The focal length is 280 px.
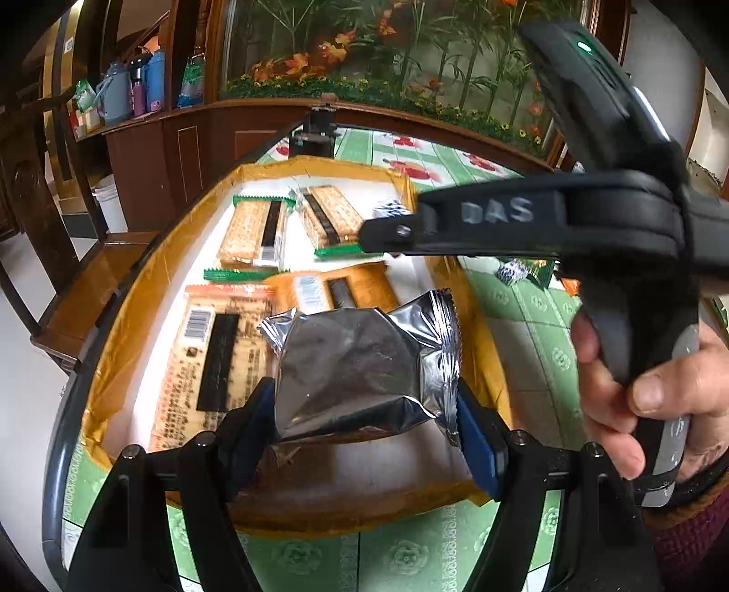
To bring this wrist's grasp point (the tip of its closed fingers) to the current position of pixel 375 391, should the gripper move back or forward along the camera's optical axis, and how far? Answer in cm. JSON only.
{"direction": "back", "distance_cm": 3.5}

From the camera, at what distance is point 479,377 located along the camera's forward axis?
12.5 cm

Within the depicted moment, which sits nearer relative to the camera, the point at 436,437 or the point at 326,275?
the point at 436,437

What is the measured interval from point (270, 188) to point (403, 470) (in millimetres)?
272

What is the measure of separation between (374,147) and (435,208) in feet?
1.628

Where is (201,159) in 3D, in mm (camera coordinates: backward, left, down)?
(-1098, 815, -745)

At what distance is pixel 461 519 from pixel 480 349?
9.3 cm

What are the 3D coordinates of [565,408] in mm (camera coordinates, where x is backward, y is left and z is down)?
(-162, -156, 78)

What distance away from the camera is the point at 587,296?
0.272ft

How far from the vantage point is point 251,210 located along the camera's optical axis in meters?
0.220

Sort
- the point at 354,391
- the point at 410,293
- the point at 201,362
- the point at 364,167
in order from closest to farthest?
1. the point at 354,391
2. the point at 201,362
3. the point at 410,293
4. the point at 364,167

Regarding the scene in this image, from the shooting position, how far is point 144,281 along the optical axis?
0.127 meters

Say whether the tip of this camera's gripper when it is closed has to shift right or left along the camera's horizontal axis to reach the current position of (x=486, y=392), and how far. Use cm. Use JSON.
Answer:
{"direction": "right", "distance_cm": 5.8}

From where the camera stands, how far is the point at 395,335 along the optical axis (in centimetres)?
10.9

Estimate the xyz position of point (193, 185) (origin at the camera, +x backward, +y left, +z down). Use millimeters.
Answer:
(-1172, 882, -634)

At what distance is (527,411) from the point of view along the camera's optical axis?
15.8 centimetres

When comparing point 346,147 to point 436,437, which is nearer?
point 436,437

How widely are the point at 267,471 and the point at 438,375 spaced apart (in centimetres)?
8.9

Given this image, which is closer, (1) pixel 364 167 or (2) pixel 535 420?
(2) pixel 535 420

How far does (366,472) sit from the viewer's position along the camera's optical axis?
0.392ft

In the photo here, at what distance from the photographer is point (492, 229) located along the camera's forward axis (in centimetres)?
6.7

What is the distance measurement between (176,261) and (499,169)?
0.701 meters

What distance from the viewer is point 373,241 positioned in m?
0.139

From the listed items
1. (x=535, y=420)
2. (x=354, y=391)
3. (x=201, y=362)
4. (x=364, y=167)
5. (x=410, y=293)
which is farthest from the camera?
(x=364, y=167)

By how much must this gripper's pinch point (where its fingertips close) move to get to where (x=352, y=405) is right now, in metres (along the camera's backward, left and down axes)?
(0.037, 0.003, 0.000)

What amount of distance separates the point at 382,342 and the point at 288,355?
0.038 meters

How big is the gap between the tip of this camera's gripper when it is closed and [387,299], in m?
0.054
